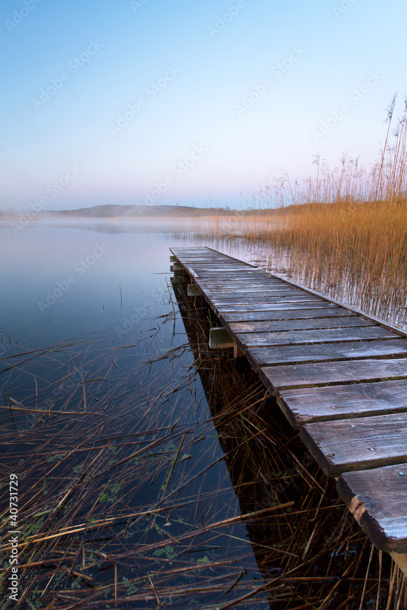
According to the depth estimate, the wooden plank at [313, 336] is 2.2 meters from the camera.
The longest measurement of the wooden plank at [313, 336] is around 1.0 meters.
